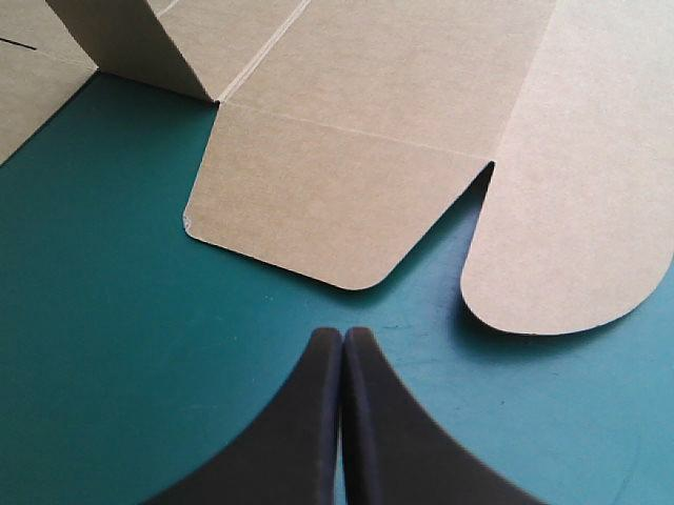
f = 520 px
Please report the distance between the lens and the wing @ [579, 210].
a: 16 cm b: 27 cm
b

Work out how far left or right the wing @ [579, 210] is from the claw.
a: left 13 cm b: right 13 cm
b

